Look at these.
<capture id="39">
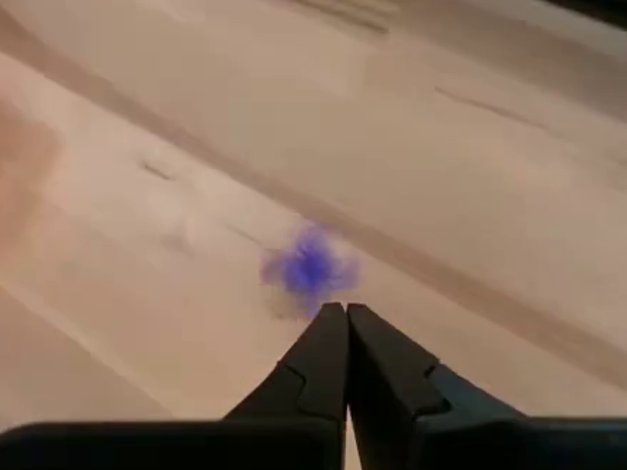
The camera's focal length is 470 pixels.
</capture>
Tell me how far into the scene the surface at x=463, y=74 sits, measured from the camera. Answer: 15.1 cm.
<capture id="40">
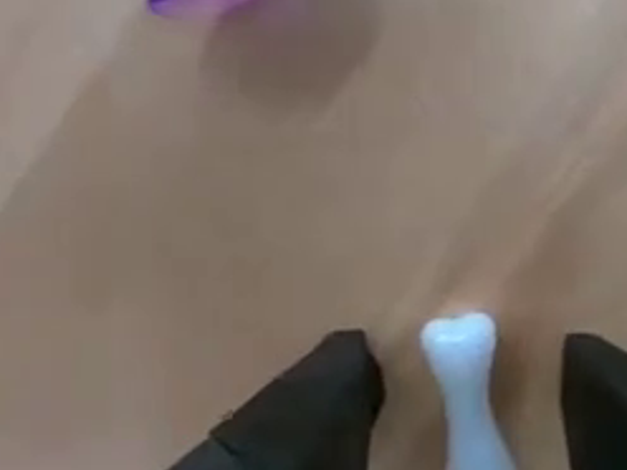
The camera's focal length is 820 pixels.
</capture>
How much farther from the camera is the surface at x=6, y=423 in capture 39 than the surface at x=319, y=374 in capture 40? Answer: 10.1 cm.
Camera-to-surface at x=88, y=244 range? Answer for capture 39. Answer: 18.2 cm.
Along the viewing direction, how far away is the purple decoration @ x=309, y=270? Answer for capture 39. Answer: 16.1 cm.
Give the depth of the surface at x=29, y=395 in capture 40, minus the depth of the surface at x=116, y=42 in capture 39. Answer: -9.3 cm.
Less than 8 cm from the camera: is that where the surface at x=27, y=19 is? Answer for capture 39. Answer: No.
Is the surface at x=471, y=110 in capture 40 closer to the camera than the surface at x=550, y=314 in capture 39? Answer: Yes.
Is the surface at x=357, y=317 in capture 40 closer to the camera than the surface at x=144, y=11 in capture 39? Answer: Yes.
